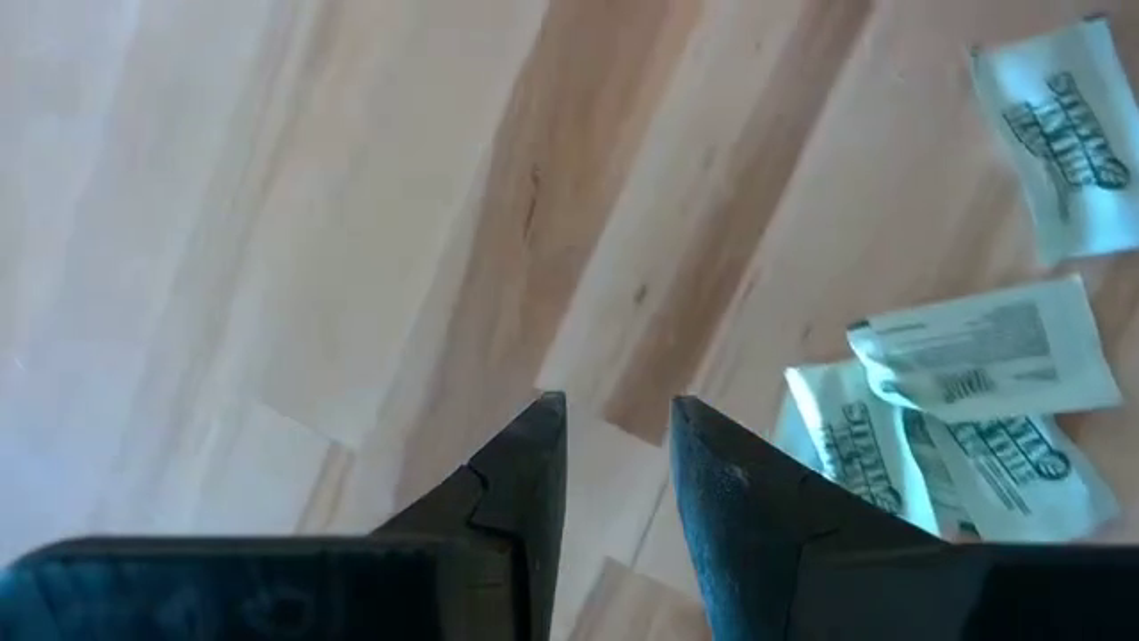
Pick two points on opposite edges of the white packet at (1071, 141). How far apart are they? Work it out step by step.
Real size ≈ 6.2 cm
Opposite edges: (1034, 38), (1112, 252)
Size in the image = √((1112 - 1034)² + (252 - 38)²) = 228 px
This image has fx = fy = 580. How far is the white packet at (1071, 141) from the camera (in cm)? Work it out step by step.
Depth = focal length × real size / size in the image = 580 × 6.2 / 228 = 15.8 cm
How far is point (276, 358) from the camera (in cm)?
19.7
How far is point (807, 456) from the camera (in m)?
0.171
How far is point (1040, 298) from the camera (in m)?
0.157
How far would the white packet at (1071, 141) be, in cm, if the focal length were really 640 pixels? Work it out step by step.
Depth = focal length × real size / size in the image = 640 × 6.2 / 228 = 17.4 cm
